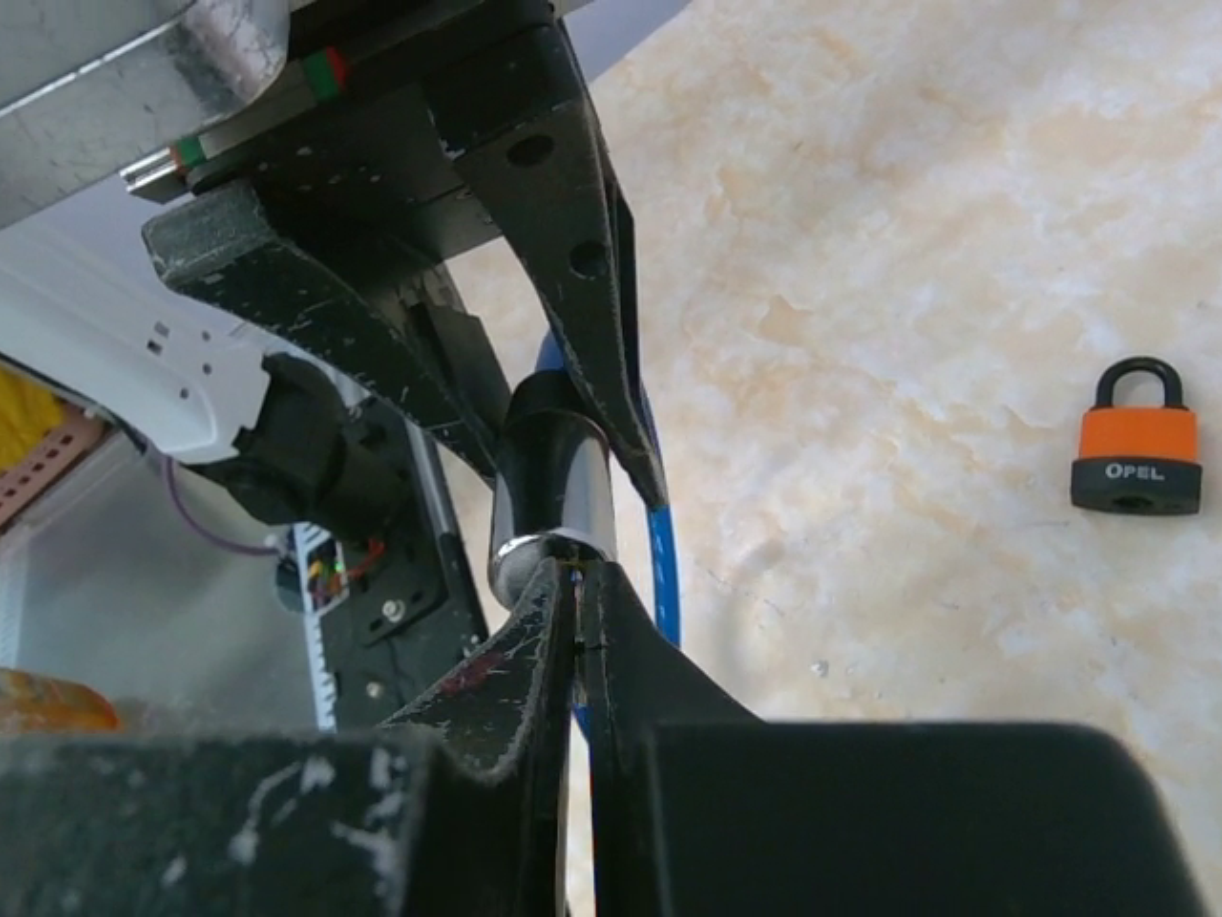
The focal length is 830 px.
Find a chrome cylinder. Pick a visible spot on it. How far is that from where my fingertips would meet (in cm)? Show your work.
Where the fingertips would meet: at (587, 578), depth ≈ 14.9 cm
Chrome cylinder: at (556, 505), depth ≈ 15.9 cm
Forward = object depth - fingertip depth = 15.9 - 14.9 = 1.0 cm
Right of the fingertips ≈ -0.6 cm
Down from the fingertips ≈ -1.3 cm
Total distance = sqrt(forward^2 + right^2 + down^2) = sqrt(1.0^2 + (-0.6)^2 + (-1.3)^2) = 1.7 cm
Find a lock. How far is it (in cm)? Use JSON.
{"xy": [1135, 469], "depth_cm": 33.2}
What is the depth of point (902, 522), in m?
0.397
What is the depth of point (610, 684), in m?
0.089
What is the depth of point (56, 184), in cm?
8.2
